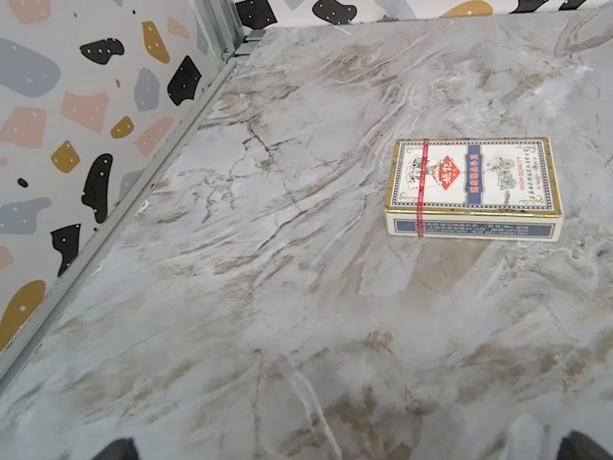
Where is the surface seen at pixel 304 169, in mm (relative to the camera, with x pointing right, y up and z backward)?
(0, 38, -288)

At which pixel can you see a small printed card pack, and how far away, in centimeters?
(472,187), 21.5 centimeters

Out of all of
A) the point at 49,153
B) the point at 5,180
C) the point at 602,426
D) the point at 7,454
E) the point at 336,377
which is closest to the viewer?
the point at 602,426

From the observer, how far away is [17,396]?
232mm

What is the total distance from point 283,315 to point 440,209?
9.6 cm

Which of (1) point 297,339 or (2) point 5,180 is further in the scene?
(2) point 5,180

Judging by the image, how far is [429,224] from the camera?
0.218 metres

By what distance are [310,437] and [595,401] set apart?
4.52 inches

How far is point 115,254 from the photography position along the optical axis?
0.927 ft

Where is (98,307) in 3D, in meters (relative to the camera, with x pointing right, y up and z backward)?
(-0.118, -0.041, -0.257)

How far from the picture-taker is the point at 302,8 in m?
0.461

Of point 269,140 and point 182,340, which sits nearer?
point 182,340

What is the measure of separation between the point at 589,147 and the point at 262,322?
0.213 metres

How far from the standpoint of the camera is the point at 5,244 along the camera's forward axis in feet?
1.038

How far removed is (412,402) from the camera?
0.572 feet

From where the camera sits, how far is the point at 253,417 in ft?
0.621

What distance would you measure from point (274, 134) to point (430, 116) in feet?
0.388

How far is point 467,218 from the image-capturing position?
0.680 ft
